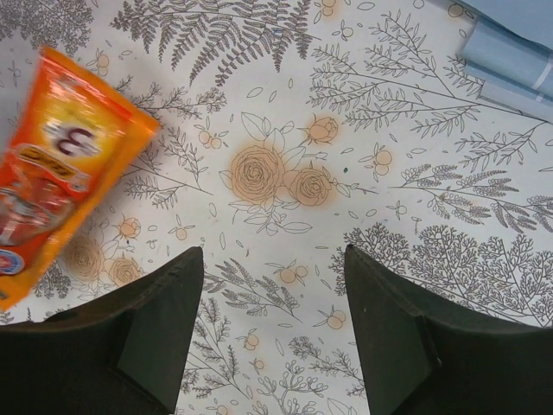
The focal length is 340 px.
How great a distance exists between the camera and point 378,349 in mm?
101

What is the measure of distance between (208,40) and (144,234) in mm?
157

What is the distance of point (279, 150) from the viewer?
241 millimetres

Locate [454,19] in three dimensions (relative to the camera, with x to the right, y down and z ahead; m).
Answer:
(0.109, -0.118, 0.206)

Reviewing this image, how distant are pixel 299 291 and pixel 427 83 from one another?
0.164 meters

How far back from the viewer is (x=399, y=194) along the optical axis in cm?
22.5

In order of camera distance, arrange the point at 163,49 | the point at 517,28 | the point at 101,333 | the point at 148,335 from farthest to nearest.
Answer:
the point at 163,49 → the point at 517,28 → the point at 148,335 → the point at 101,333

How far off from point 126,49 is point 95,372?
0.264m

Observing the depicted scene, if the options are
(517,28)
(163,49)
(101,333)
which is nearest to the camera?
(101,333)

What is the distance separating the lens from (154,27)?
0.252 meters

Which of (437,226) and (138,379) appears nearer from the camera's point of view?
(138,379)

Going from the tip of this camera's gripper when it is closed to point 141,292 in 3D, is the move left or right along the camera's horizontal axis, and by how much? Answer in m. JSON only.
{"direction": "left", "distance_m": 0.036}

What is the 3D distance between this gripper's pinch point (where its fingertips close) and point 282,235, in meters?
0.098

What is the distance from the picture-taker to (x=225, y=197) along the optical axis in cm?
25.4

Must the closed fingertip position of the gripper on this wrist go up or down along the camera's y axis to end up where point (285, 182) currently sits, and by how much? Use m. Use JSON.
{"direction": "up", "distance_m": 0.039}

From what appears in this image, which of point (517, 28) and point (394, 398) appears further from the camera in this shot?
point (517, 28)

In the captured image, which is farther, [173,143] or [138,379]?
[173,143]

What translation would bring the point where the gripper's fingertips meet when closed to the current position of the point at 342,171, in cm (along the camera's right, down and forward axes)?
(4.6, -4.6, 8.3)

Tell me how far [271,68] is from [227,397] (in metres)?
0.255

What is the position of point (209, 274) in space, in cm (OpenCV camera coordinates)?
(-5.2, 4.9, 26.4)

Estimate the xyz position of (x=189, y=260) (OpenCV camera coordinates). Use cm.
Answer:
(-3.2, 1.8, 12.5)

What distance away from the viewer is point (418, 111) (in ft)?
0.710

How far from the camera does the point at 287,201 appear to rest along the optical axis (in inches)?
9.58

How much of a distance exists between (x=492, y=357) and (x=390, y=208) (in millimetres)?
186

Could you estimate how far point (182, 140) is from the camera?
25.7 cm

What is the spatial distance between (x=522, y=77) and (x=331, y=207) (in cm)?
13.5

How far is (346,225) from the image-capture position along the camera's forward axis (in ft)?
0.772
